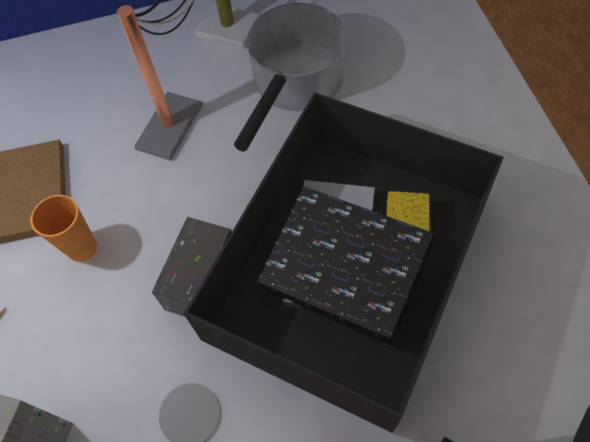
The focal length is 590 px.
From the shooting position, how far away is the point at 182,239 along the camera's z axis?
86.7 centimetres

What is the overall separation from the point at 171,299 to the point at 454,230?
44.6cm

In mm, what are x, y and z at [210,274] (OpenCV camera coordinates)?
(-113, 71, 792)

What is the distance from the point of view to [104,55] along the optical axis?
114.9 cm

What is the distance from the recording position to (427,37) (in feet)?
3.71

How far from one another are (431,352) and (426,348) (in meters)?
0.13

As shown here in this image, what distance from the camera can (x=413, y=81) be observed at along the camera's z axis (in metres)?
1.08

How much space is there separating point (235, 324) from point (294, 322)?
3.44 inches

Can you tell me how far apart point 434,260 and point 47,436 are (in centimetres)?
59.3

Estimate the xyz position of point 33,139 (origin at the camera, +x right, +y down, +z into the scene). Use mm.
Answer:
(-469, -148, 1063)

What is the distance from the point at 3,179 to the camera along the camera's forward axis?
999 mm

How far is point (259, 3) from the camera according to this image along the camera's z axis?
3.916 ft

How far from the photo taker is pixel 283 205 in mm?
970

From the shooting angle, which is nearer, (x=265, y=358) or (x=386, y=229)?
(x=265, y=358)

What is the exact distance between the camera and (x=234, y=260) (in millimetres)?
866

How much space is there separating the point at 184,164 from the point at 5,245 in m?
0.32

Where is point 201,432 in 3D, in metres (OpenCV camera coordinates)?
(-0.127, 0.289, 0.809)

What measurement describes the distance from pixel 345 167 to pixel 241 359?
1.185 ft

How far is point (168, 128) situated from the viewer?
1.04 meters
